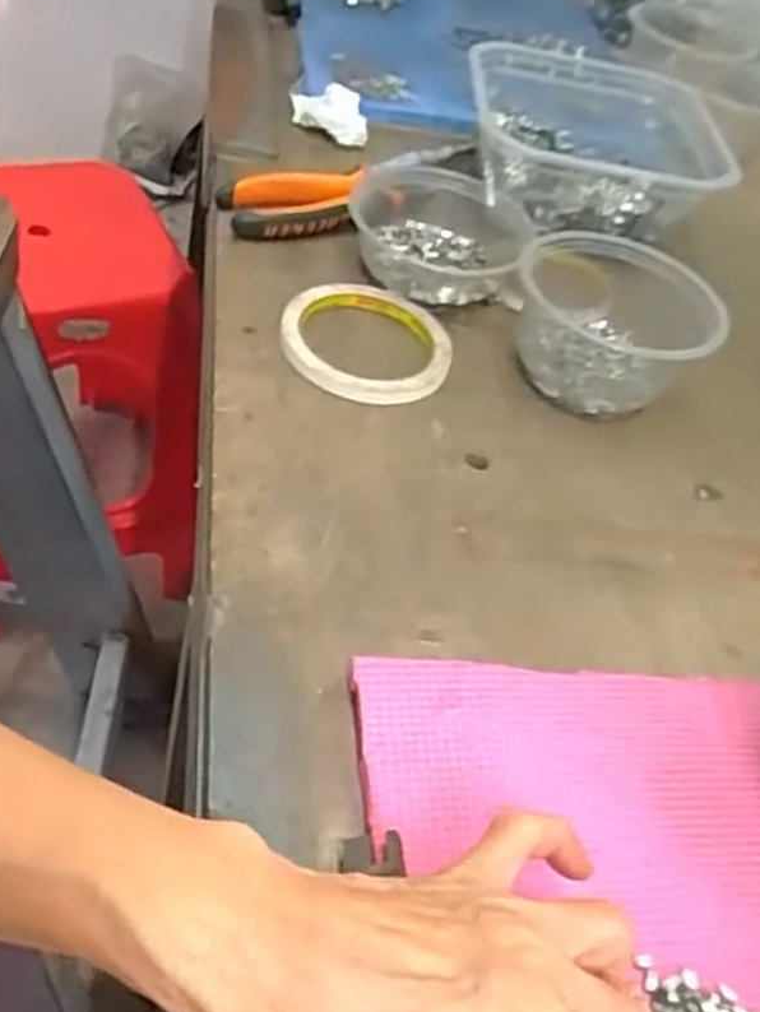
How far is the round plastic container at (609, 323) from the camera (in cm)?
56.7
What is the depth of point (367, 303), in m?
0.545
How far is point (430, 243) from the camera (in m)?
0.595
